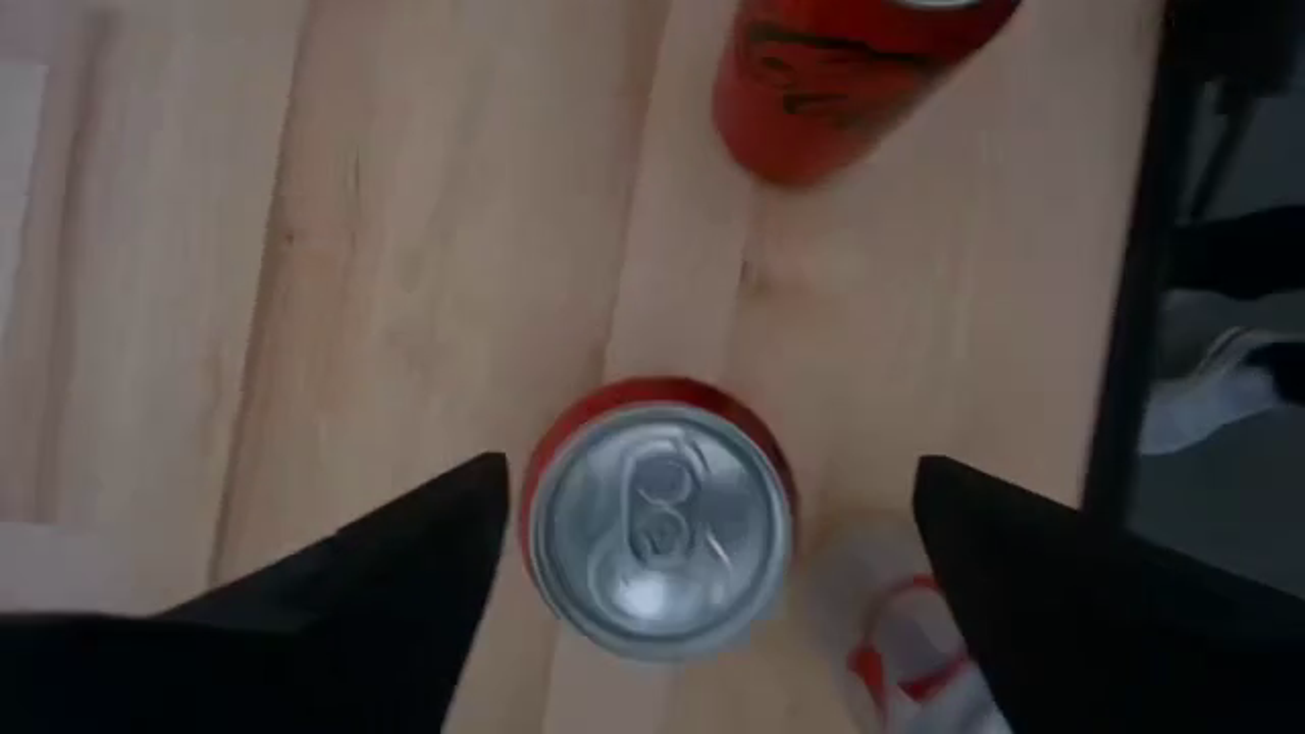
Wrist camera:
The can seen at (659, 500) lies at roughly 14 centimetres from the camera.
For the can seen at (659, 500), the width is 6 centimetres.
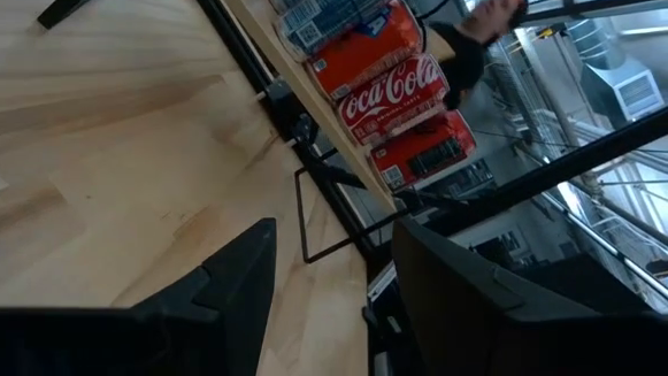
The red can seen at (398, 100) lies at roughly 41 centimetres from the camera.
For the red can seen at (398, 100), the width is 7 centimetres.
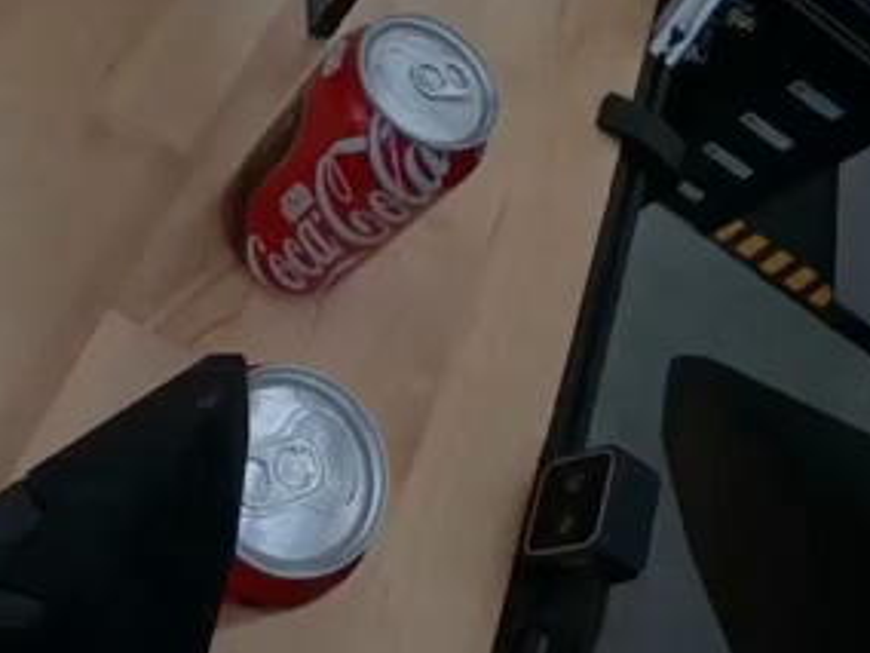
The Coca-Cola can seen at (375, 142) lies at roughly 32 centimetres from the camera.
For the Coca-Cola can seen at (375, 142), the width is 6 centimetres.
